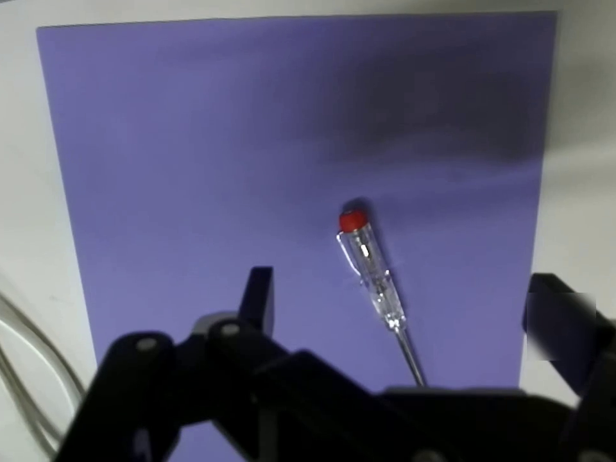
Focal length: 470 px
Please tell me the depth of pixel (364, 169) as seen from the camera.
A) 3.3 in
B) 10.0 in
C) 5.8 in
Answer:
B
How far is pixel (231, 435) from me, looking through this camera?
A) 7.0 in
B) 4.4 in
C) 11.3 in
Answer:
B
How much distance separates the camera from pixel (597, 138)?
A) 2.2 in
B) 4.7 in
C) 9.7 in
Answer:
C
